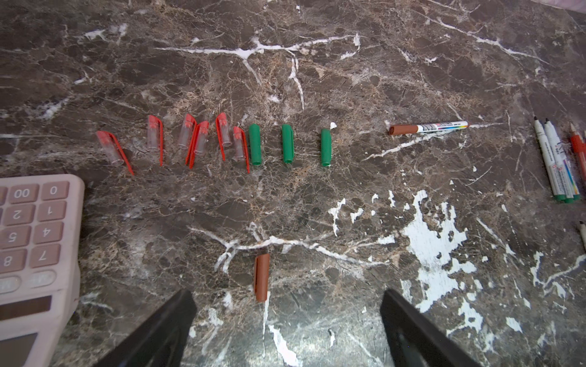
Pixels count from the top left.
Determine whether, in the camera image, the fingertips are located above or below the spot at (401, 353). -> Above.
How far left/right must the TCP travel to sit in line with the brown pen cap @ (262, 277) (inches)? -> Left by 0.8in.
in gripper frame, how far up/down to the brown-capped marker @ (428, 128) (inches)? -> Up by 0.9in.
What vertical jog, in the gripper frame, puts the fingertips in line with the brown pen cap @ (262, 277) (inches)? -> Down by 3.3in.
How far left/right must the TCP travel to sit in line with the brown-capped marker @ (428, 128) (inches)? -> Right by 8.1in.
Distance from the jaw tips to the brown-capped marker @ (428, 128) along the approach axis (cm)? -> About 22.8cm.
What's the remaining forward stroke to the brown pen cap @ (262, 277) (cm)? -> About 8.3cm.
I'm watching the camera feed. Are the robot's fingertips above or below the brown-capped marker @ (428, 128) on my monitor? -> Below.
